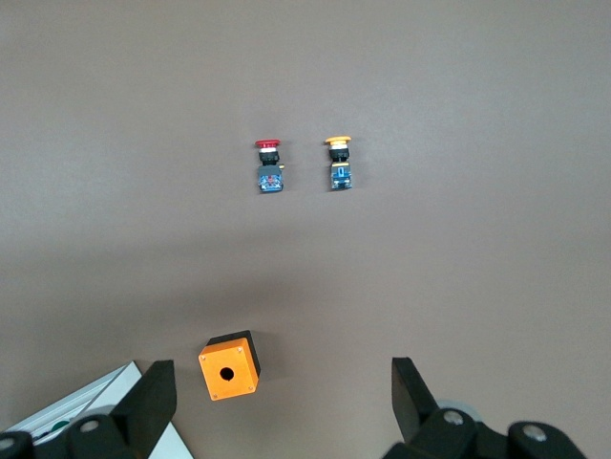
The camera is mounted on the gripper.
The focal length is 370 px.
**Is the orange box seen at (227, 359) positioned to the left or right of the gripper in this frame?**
left

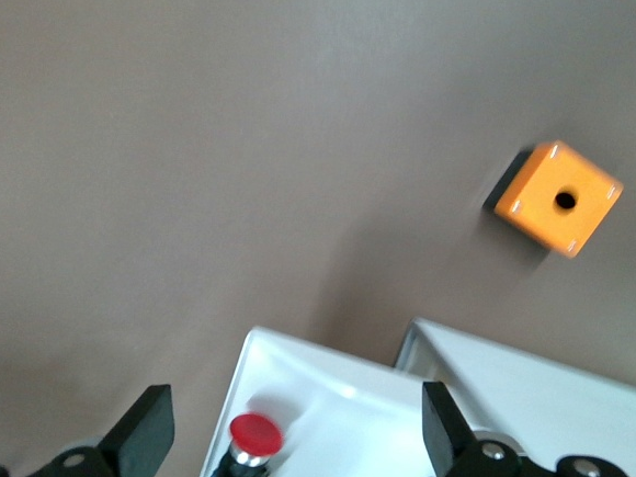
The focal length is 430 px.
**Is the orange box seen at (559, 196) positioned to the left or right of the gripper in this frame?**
right

